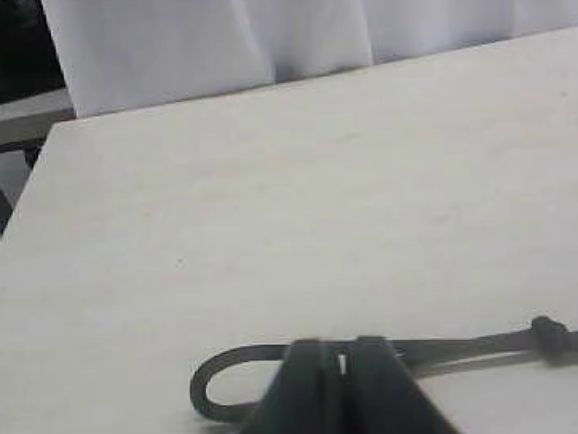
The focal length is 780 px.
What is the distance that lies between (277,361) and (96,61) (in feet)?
1.198

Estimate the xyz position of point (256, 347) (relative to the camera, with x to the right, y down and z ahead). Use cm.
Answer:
(-1.7, 6.7, 40.5)

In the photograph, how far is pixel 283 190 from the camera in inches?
20.83

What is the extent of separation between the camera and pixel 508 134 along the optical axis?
534 mm

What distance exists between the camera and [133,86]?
67.4 cm

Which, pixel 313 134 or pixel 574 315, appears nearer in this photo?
pixel 574 315

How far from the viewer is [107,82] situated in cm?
67.0

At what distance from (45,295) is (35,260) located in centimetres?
4.4

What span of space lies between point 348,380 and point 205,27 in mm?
579

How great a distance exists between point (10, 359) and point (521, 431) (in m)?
0.272

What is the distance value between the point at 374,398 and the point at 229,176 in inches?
18.57

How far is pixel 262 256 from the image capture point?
472mm

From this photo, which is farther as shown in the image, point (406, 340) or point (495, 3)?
point (495, 3)

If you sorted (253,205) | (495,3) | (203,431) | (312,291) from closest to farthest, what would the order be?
(203,431)
(312,291)
(253,205)
(495,3)

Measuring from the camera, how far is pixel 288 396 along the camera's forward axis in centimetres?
9.5

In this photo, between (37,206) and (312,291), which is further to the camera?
(37,206)

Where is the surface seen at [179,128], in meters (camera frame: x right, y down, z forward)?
(-0.088, -0.072, 0.642)

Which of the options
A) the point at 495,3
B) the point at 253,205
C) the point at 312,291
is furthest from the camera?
the point at 495,3

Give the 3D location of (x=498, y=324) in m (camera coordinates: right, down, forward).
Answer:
(0.104, 0.053, 0.383)

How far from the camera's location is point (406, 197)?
0.494m

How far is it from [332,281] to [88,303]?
0.474 ft

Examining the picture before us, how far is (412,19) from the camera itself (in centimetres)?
65.2

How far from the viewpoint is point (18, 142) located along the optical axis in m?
0.742
